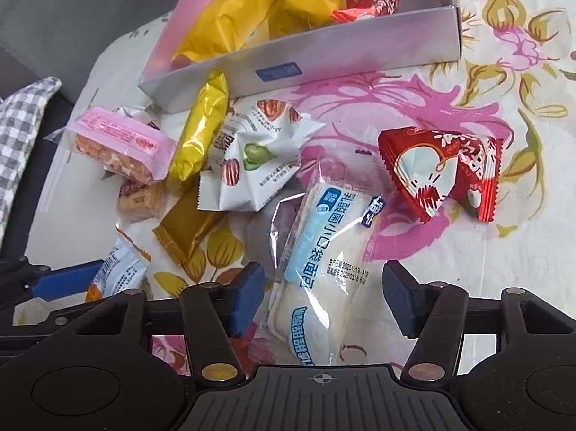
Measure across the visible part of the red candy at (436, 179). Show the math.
Real span ≈ 4.0 cm
Edge pixels: (433, 215), (441, 130)
Span in pixels = √((441 − 433)² + (215 − 130)²) = 85 px
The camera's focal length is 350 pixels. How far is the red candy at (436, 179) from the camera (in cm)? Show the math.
Depth = focal length × real span ÷ span in pixels = 350 × 4.0 ÷ 85 = 16.5 cm
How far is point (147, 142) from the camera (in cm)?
22.8
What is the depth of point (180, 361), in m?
0.193
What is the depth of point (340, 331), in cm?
15.9
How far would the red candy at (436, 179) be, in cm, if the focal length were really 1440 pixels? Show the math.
Depth = focal length × real span ÷ span in pixels = 1440 × 4.0 ÷ 85 = 67.8 cm
